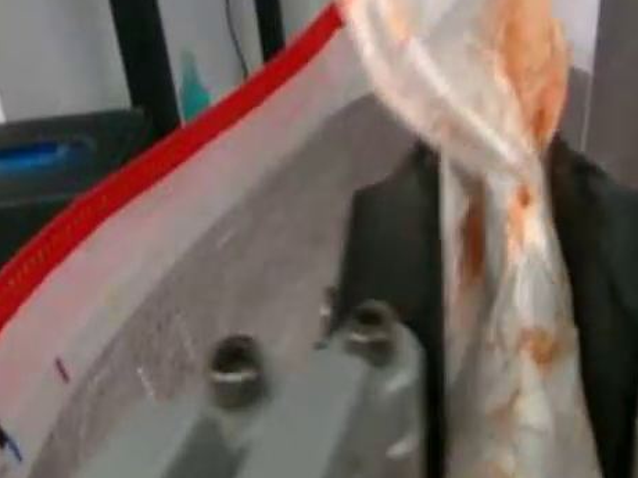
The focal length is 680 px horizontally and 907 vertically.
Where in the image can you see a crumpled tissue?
(457, 31)

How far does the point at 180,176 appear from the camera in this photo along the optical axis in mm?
195

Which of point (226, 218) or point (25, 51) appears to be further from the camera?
point (25, 51)

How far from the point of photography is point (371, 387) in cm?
8.0

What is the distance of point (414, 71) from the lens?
0.330 ft

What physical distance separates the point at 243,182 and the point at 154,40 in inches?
26.27

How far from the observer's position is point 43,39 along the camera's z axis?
82.8 cm

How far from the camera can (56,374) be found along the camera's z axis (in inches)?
7.03

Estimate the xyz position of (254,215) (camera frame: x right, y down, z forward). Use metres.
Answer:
(-0.019, -0.006, 0.219)

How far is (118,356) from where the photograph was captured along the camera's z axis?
19.1 centimetres

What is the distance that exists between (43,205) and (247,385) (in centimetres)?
58.6

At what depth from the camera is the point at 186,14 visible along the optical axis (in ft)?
3.710

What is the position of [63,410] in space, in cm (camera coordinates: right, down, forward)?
(-6.1, 3.1, 18.1)

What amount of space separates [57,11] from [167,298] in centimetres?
73.1

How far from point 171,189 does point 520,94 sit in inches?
4.46

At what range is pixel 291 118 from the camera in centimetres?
21.9

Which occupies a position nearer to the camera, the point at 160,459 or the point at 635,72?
the point at 160,459

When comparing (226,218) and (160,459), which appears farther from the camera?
(226,218)
